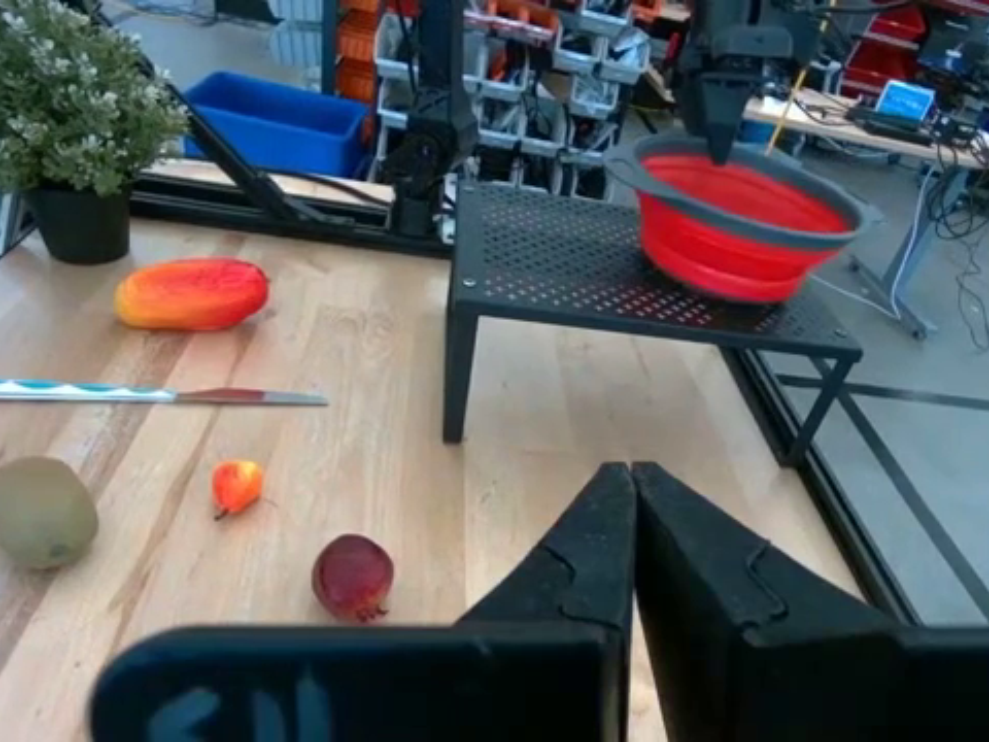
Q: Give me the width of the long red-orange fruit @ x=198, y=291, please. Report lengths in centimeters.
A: 6 cm
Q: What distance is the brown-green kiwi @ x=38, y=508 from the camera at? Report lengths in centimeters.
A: 36 cm
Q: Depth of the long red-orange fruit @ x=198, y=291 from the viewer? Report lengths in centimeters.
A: 55 cm
